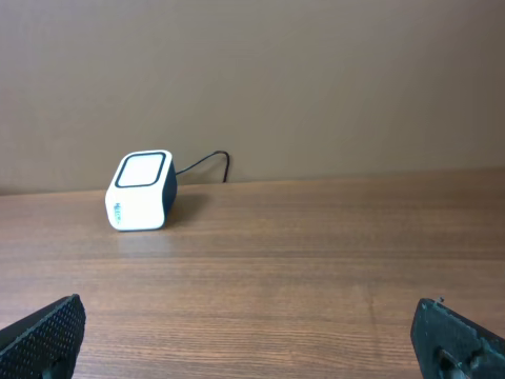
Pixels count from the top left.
Operator: I need to line up with the white box-shaped scanner. How far sideways?
Options: 159 mm right | 159 mm left
Robot: 159 mm left
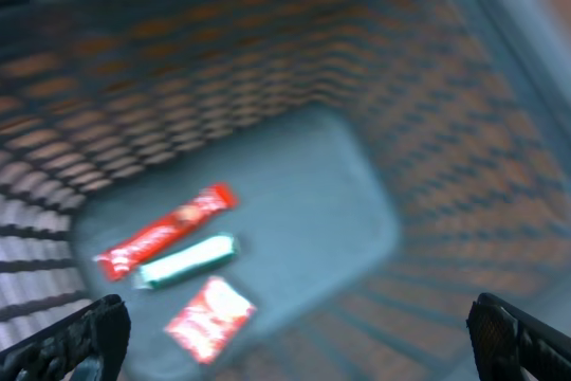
Operator: I need to line up with the basket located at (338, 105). How far sideways?
Options: 47 mm left | 47 mm right
Robot: 47 mm right
